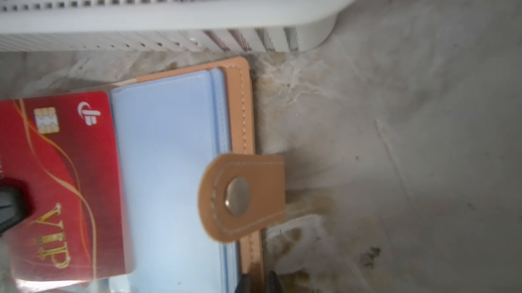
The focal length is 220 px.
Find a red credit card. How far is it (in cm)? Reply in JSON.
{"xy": [46, 138], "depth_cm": 10.5}
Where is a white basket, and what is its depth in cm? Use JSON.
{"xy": [64, 1], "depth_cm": 12.5}
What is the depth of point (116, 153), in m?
0.108
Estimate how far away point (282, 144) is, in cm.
9.6
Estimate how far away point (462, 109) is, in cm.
7.9
